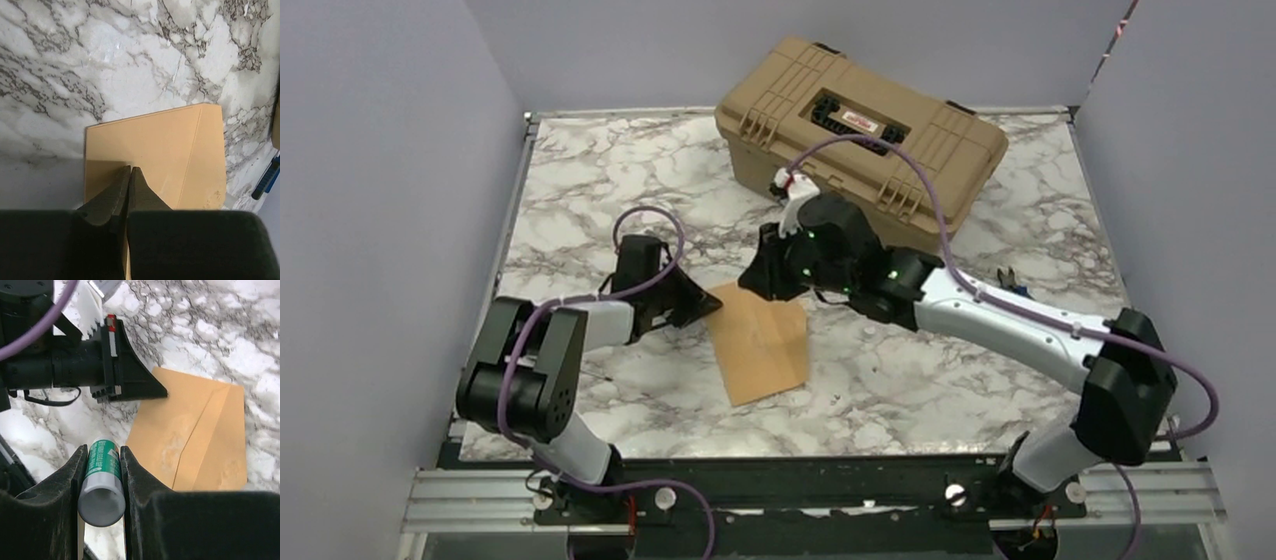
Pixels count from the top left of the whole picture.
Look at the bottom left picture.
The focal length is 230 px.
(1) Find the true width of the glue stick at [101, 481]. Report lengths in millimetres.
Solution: 18 millimetres
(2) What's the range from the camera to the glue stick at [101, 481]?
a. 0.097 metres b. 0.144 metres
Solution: a
